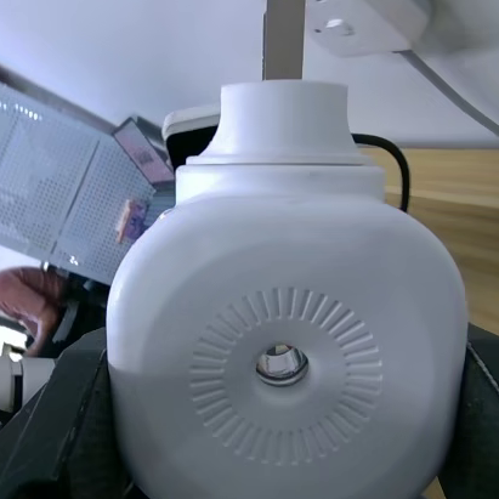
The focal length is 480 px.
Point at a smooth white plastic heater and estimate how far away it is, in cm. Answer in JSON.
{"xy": [287, 312], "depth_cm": 7.2}
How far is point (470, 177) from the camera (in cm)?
41.7
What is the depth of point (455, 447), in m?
0.08
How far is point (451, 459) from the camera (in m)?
0.08
